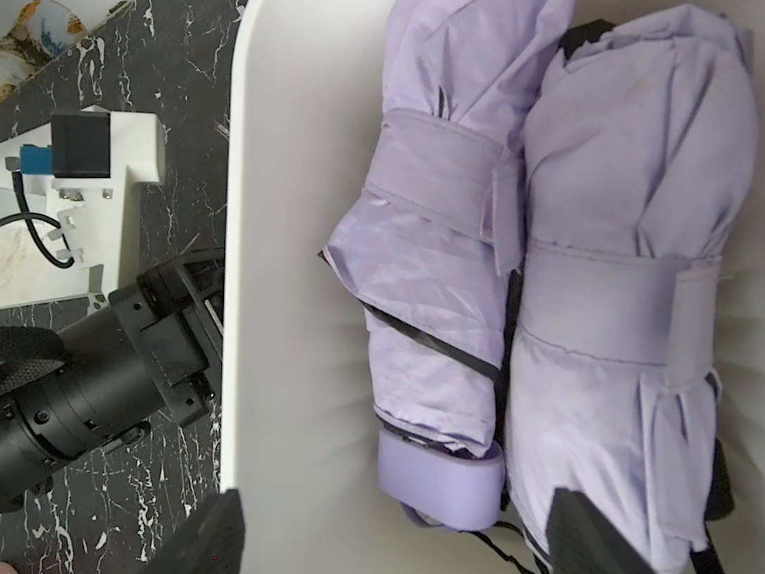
**How far does the hand need to go straight ahead to be even with the fabric at <640, 126> in metres? Round it. Tell me briefly.**
Roughly 0.06 m ahead of the tips.

**In its own camera frame, must the tool tip rise or drop to point straight at the fabric at <640, 126>? Tell me briefly.**
Looks like up.

**How far should you strafe to line up with the fabric at <640, 126> in metres? Round it. Answer in a sentence.**
I'd say 0.06 m to the right.

